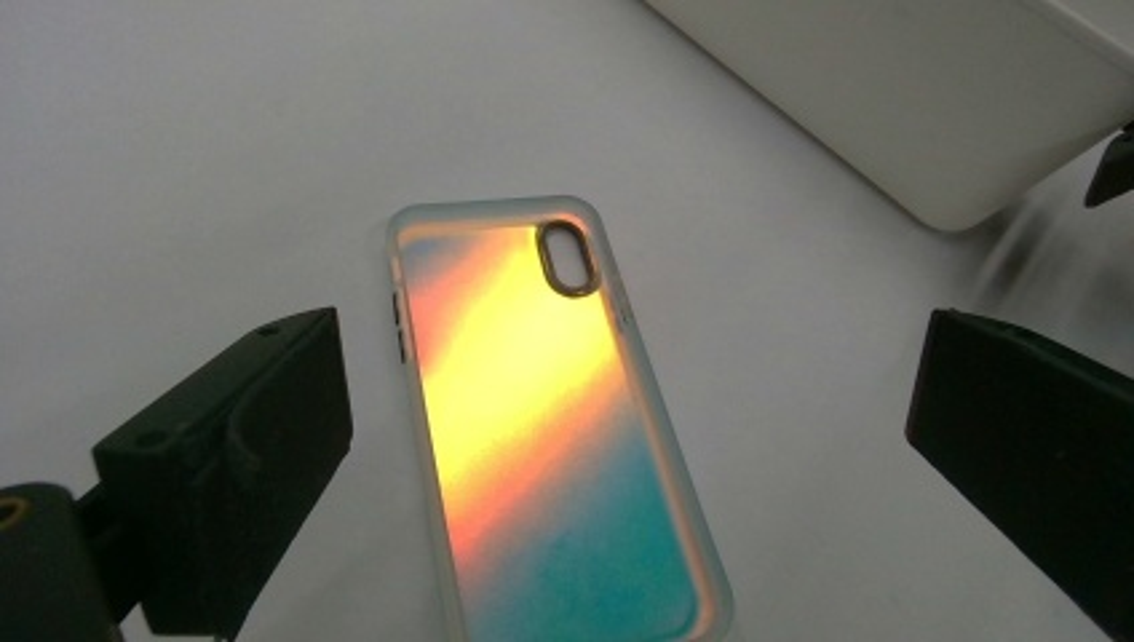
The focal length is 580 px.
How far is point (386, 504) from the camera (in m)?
0.15
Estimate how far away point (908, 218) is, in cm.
26.9
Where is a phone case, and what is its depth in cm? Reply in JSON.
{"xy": [576, 555], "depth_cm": 15.9}
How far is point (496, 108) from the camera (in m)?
0.24
